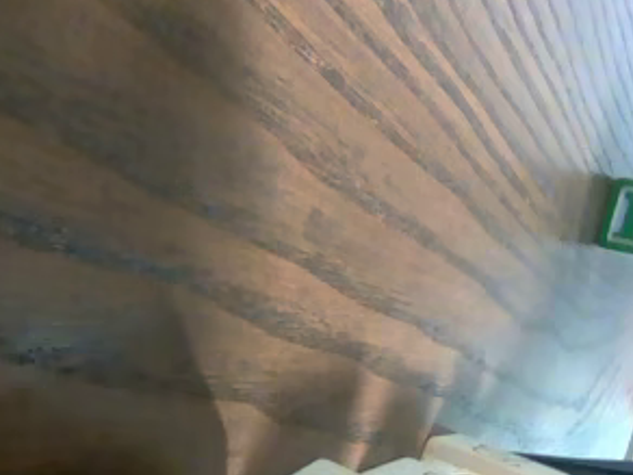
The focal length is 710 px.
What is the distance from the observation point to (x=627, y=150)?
321mm

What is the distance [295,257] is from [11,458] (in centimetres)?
5.0

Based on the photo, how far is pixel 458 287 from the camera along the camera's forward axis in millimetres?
169

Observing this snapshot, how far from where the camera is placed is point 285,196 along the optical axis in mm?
95

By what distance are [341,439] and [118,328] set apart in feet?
0.23

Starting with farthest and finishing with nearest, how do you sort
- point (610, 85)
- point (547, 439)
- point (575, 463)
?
1. point (547, 439)
2. point (610, 85)
3. point (575, 463)

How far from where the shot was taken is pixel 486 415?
0.22 metres

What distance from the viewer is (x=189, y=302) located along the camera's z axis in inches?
3.23

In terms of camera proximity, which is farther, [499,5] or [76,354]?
[499,5]

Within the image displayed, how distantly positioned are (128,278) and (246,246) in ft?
0.07

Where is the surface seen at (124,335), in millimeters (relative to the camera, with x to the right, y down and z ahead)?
(-21, 10, 73)

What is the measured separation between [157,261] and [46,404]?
0.063ft

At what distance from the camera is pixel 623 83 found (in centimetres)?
27.8

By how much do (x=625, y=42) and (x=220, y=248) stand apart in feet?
0.73

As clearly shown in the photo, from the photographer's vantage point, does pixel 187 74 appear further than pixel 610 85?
No

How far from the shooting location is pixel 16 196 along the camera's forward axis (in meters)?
0.06

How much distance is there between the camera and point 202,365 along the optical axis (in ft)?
0.29

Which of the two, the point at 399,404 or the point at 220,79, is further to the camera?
the point at 399,404

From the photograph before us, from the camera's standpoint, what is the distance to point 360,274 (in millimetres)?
121

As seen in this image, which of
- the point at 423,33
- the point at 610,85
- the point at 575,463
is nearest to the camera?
the point at 423,33

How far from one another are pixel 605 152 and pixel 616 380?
31.9 cm

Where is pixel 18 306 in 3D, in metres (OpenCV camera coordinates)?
(-0.027, 0.006, 0.060)

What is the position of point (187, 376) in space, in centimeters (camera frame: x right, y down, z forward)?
(-1.6, 1.7, 8.5)
